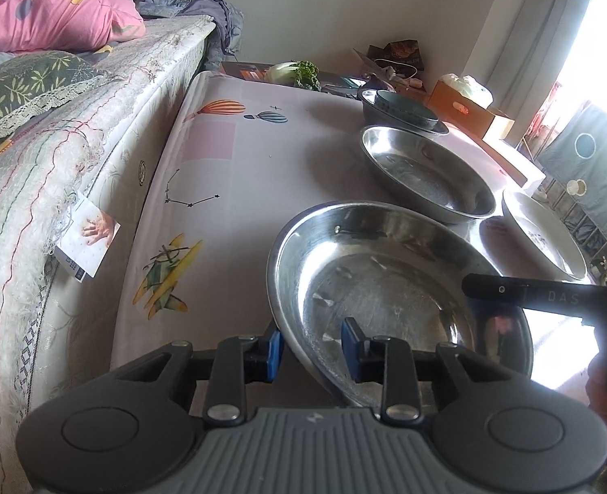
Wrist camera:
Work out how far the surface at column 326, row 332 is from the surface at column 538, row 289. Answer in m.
0.139

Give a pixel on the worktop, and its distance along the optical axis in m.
column 238, row 167, 0.295 metres

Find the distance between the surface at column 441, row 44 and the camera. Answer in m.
1.375

